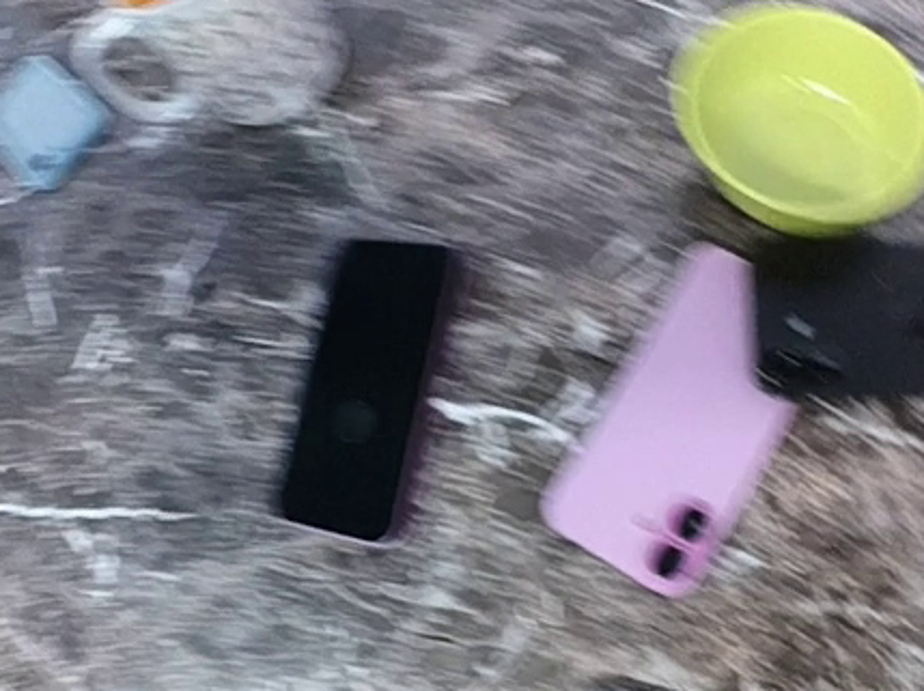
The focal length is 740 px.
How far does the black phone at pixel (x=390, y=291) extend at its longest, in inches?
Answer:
approx. 5.7 inches
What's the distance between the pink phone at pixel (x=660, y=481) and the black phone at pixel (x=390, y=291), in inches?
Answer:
approx. 6.1 inches
